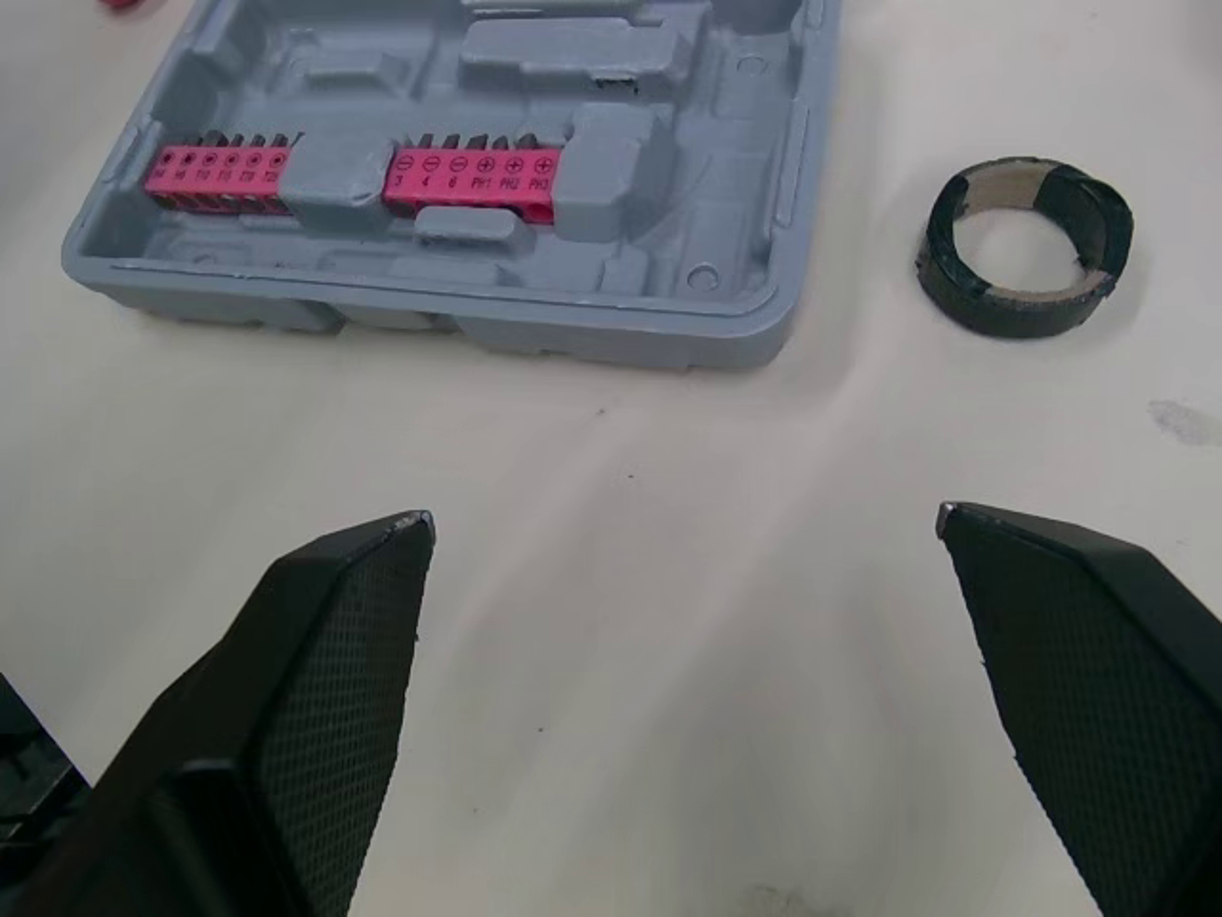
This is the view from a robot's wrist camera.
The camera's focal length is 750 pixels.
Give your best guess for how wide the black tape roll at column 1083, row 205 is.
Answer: 0.042 m
